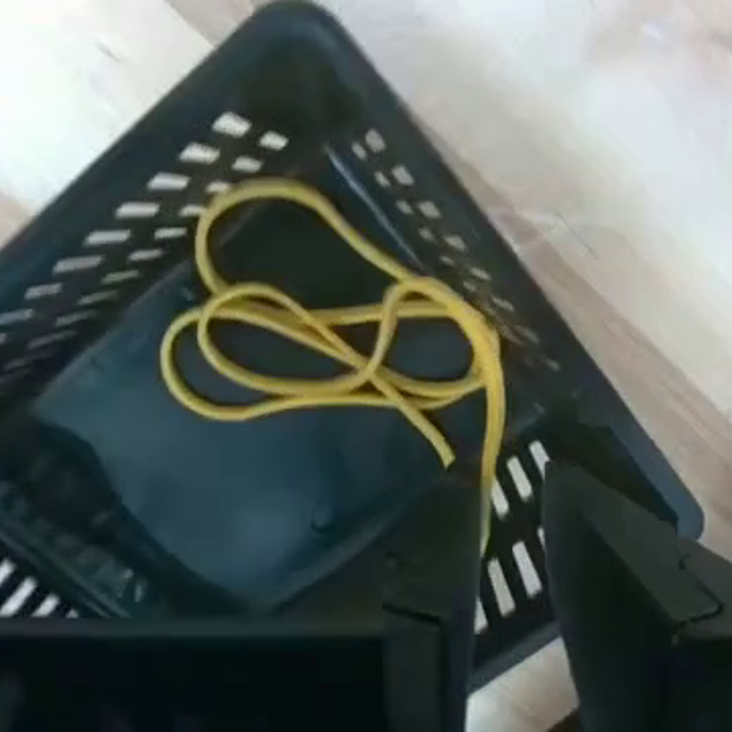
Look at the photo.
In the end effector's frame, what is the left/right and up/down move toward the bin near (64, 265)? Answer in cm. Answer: left: 7.2, then up: 3.5
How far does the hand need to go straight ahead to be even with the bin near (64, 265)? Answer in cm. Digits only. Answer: 0.8
